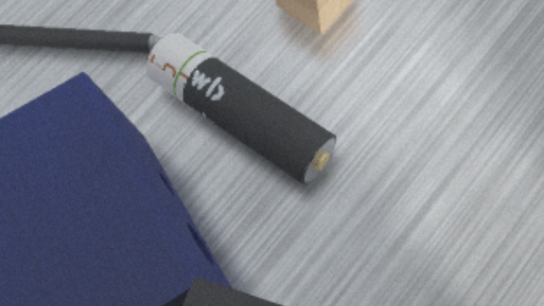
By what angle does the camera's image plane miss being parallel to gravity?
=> 68°
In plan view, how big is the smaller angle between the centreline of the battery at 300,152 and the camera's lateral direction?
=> 38°
